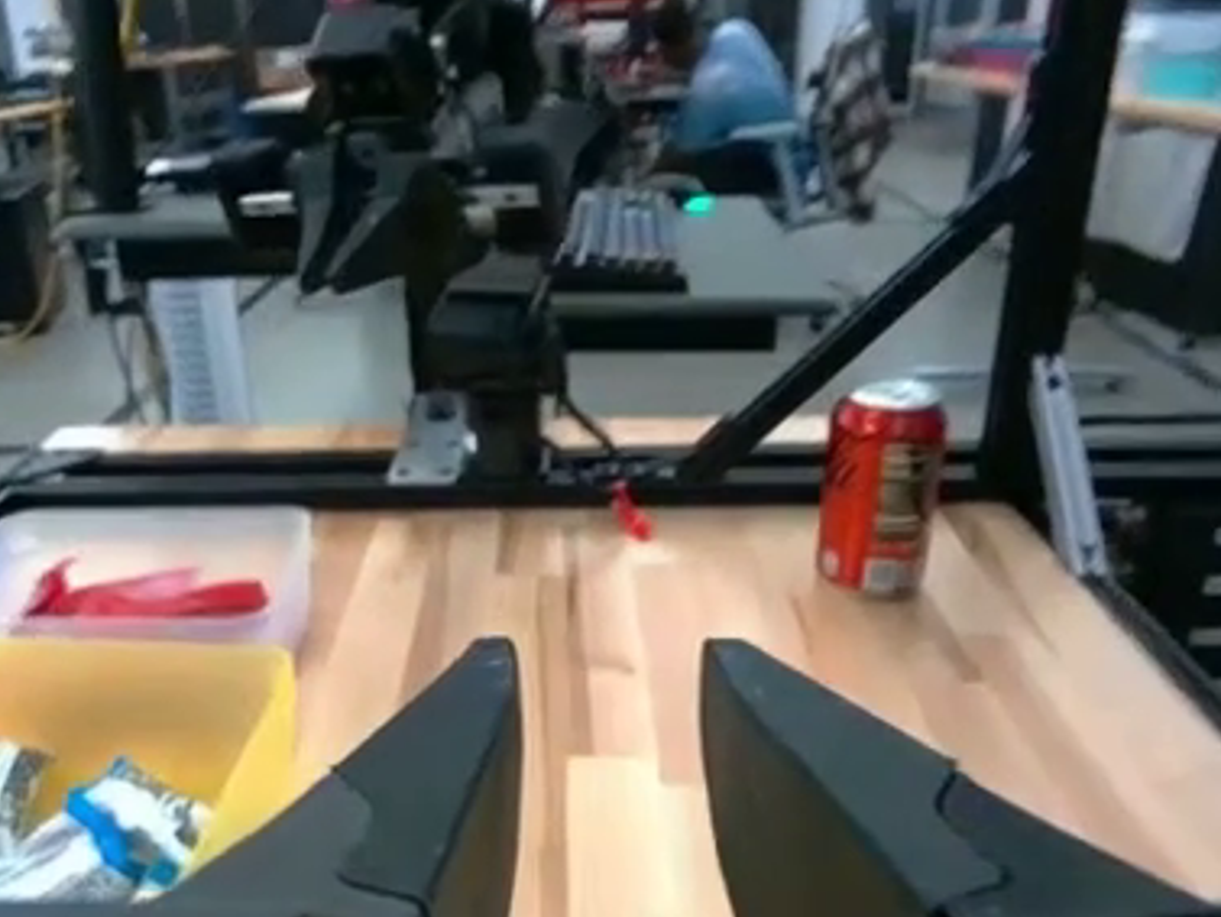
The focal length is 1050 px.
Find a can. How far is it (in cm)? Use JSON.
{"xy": [882, 490], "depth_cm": 59.5}
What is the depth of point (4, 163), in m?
4.955
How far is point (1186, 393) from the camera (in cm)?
304.0
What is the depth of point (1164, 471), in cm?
73.6
